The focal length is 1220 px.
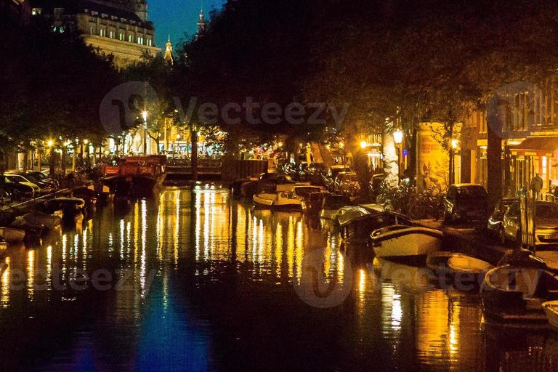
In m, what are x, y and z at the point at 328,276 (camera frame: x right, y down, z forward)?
(1.36, 2.46, 33.28)

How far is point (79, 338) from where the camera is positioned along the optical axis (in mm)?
22319

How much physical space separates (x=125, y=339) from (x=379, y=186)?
40204mm

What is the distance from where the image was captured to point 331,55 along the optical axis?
42.4 metres

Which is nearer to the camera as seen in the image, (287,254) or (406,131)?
(287,254)

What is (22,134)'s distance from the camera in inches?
2947

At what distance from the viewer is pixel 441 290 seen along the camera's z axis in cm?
3035

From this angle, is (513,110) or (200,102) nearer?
(513,110)

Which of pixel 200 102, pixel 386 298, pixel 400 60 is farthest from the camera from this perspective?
pixel 200 102

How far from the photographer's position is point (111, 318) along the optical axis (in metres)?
24.9

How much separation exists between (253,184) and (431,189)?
80.3ft

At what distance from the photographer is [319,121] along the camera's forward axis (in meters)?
64.4

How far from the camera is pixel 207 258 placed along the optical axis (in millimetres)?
38004

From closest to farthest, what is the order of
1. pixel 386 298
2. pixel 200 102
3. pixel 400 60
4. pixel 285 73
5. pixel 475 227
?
pixel 386 298 < pixel 400 60 < pixel 475 227 < pixel 285 73 < pixel 200 102

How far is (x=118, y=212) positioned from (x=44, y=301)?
132 ft

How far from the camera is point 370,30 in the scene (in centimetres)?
3720

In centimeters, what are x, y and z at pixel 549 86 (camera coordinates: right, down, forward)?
(941, -344, 4170)

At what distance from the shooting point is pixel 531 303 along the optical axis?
24567 mm

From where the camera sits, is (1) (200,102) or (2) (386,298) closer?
(2) (386,298)

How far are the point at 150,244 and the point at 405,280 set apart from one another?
13.3 m

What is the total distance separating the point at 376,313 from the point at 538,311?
3.41 meters

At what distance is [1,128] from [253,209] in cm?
1447

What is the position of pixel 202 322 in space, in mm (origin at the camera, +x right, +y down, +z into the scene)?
(-1510, 2698, 24465)
